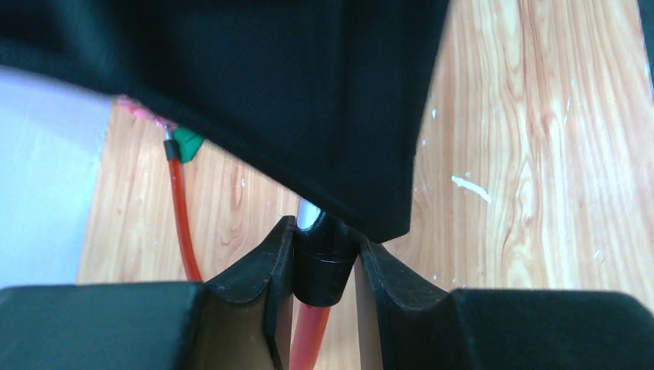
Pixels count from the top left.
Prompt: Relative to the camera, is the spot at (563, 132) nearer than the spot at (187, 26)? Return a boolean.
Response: False

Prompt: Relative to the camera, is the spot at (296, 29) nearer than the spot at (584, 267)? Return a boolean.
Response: True

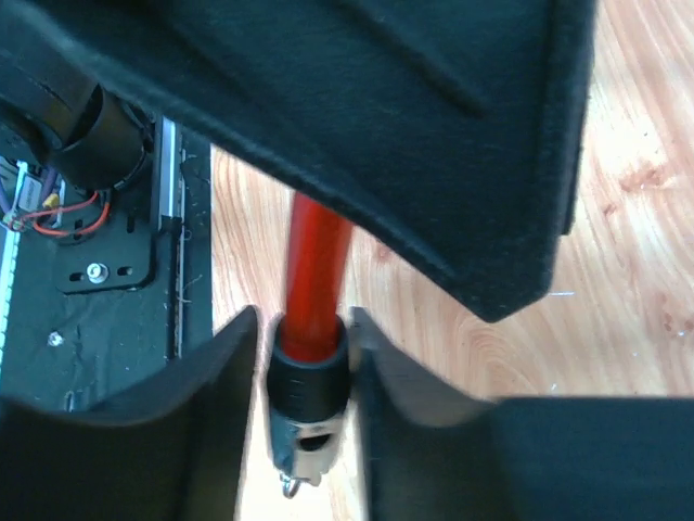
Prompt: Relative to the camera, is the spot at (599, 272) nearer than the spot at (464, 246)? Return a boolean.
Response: False

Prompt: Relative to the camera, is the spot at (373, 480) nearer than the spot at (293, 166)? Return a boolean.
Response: False

